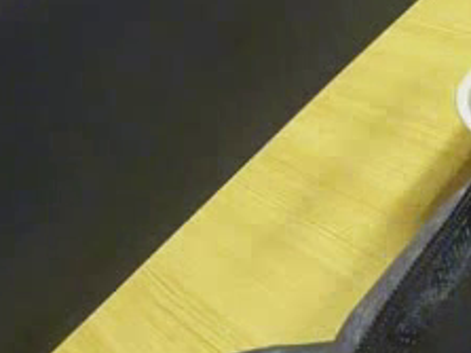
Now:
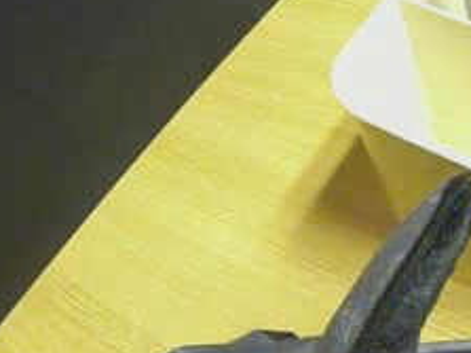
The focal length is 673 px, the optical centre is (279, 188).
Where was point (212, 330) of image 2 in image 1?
[305, 331]
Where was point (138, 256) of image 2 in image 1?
[239, 257]
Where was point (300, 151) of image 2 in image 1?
[407, 170]
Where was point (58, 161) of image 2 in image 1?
[173, 158]
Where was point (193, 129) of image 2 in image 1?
[304, 140]
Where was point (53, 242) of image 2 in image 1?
[158, 236]
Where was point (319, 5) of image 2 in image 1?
[435, 29]
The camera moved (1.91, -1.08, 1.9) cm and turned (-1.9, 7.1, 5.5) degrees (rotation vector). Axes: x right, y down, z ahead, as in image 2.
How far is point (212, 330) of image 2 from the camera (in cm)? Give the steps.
In image 1: (305, 331)
Lens distortion: too large to triangulate
Estimated depth: about 51.8 cm
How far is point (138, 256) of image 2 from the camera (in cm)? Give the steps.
In image 1: (239, 257)
Lens distortion: too large to triangulate
Estimated depth: about 57.8 cm
